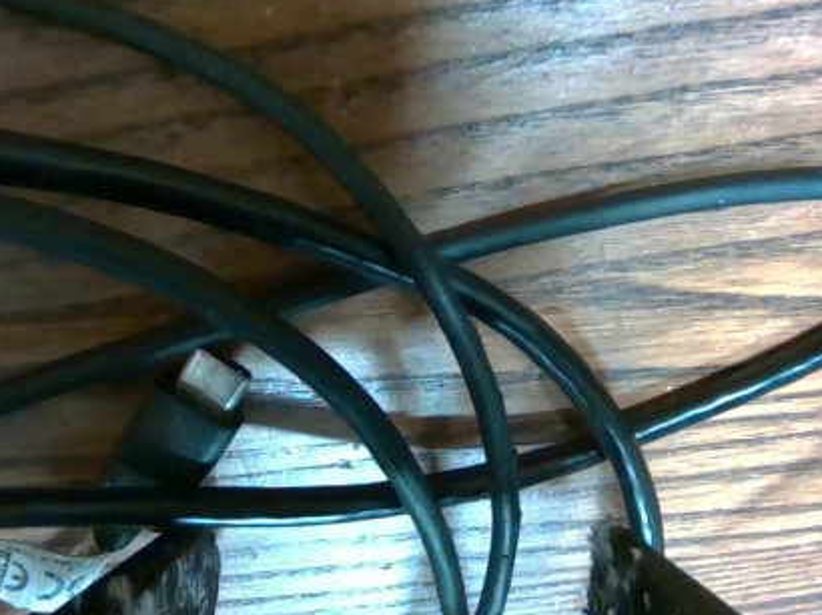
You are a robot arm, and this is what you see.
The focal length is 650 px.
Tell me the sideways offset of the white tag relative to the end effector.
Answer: Left 4.9 cm.
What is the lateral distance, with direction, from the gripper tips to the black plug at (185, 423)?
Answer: Left 2.8 cm.
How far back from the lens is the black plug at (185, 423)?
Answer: 8.4 cm.
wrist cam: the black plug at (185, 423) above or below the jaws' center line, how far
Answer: Up 2.4 cm.
